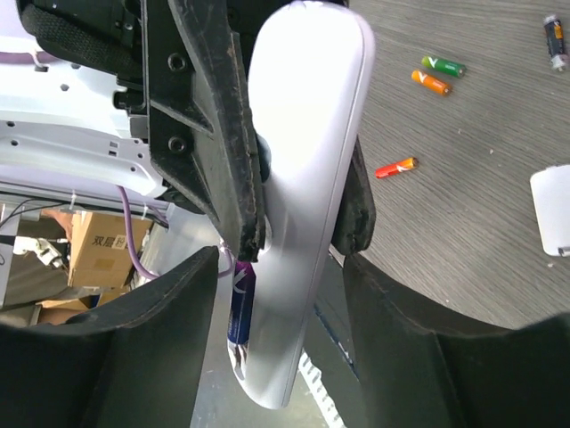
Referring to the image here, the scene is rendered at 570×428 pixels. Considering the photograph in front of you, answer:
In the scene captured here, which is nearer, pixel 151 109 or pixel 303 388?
pixel 151 109

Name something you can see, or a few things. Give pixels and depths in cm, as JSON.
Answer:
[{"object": "purple battery", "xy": [240, 308], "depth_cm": 12.5}]

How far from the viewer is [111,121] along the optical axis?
0.26 meters

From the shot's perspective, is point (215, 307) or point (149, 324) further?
point (215, 307)

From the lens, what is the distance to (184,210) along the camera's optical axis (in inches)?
29.22

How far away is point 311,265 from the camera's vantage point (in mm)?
96

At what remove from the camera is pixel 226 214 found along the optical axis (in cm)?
8.8

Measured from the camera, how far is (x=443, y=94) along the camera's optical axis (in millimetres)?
309

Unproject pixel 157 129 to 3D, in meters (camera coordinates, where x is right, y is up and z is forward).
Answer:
(-0.049, 0.032, 0.131)

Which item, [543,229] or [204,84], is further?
[543,229]

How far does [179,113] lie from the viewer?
0.12m

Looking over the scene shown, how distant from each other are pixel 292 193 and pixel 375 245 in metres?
0.28

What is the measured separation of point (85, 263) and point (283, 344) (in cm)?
92.1

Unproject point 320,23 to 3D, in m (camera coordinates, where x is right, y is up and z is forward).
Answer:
(0.007, 0.039, 0.071)

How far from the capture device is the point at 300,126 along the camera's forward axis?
0.259 feet

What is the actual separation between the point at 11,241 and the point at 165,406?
0.74 m

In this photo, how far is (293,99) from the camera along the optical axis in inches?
3.05

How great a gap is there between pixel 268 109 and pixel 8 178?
2.404ft
